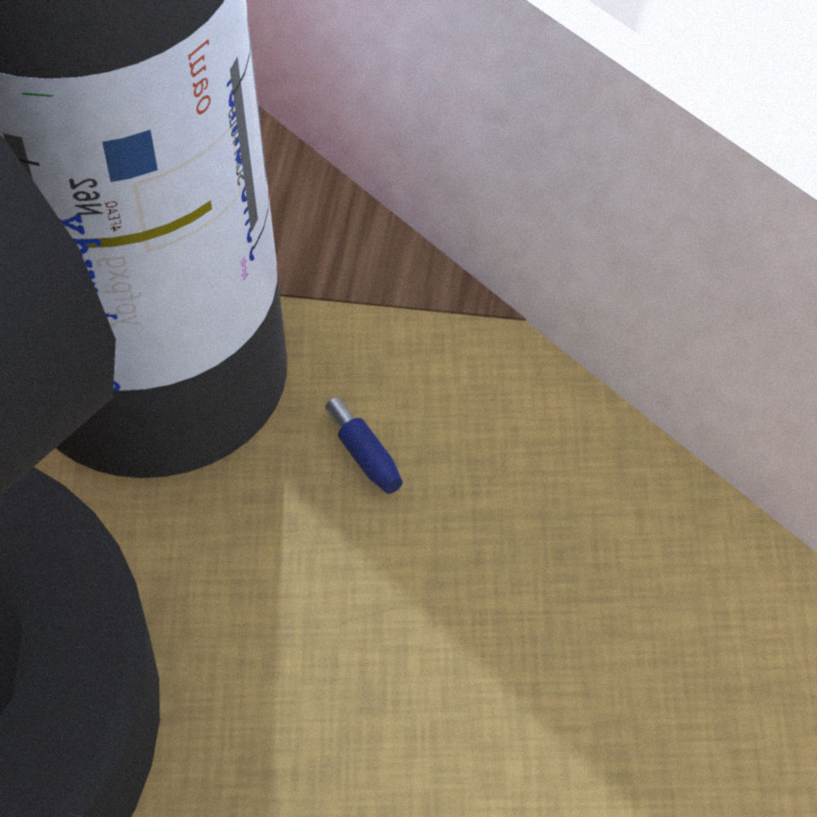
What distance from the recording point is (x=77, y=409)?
39.2 cm

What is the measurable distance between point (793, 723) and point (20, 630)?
0.637 ft

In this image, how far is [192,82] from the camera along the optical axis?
1.428 feet

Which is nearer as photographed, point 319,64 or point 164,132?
point 164,132

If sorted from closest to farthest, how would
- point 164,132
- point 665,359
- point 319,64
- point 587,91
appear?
point 164,132
point 587,91
point 665,359
point 319,64

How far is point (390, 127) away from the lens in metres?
0.567

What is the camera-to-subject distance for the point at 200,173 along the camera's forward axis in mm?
457

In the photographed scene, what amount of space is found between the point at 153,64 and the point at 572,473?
0.178m

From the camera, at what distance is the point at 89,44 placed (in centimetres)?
41.2

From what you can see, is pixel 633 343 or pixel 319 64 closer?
pixel 633 343

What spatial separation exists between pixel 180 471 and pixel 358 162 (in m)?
0.120

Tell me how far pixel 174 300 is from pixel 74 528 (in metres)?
0.063

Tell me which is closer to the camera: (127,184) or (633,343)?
(127,184)

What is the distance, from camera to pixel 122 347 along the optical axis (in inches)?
19.37

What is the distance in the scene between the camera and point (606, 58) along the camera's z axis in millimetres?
465

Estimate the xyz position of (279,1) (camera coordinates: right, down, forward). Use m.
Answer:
(-0.039, -0.121, 0.576)

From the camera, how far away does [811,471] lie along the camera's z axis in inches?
19.63

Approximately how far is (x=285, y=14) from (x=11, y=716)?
9.16 inches

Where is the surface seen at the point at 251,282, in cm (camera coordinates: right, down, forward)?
(-4.1, -3.3, 50.3)

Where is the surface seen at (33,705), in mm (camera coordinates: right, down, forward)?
(-89, 70, 457)

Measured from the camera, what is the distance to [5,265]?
35.8cm

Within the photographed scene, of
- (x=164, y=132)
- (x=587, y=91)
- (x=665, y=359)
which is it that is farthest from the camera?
(x=665, y=359)

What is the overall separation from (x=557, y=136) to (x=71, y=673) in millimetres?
183
